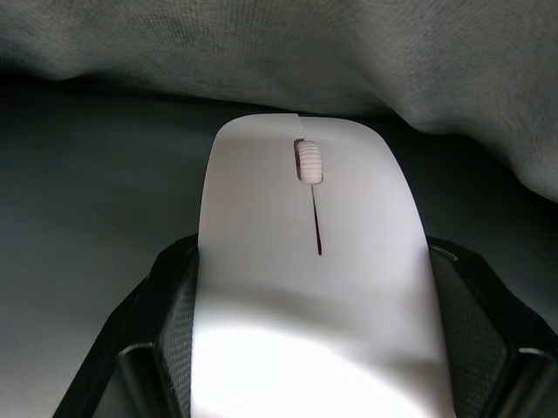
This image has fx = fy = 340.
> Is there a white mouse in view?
yes
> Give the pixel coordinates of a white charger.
No white charger in view, so I can't say.
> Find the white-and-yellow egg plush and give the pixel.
The camera can't see the white-and-yellow egg plush from here.
